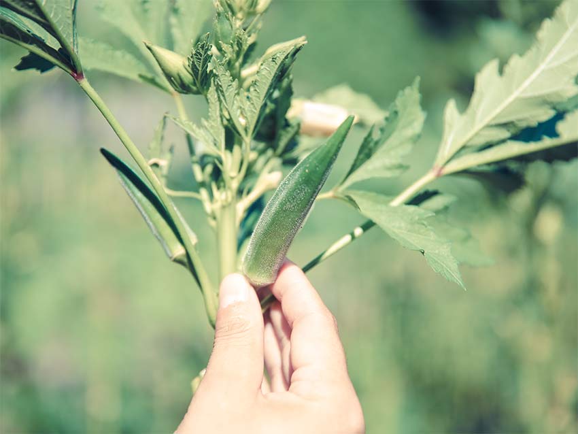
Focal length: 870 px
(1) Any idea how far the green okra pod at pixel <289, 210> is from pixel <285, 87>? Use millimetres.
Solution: Roughly 66mm
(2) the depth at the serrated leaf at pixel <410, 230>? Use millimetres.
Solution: Roughly 442mm
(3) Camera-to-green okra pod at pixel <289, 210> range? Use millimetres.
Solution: Roughly 441mm
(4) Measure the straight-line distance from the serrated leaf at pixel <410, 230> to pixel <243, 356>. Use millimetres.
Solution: Roughly 107mm
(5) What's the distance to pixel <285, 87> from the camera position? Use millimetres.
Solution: Roughly 454mm
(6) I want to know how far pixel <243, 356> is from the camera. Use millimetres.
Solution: Roughly 448mm
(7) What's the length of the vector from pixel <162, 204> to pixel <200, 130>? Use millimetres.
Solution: Roughly 44mm
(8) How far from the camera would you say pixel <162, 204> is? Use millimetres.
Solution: Roughly 454mm
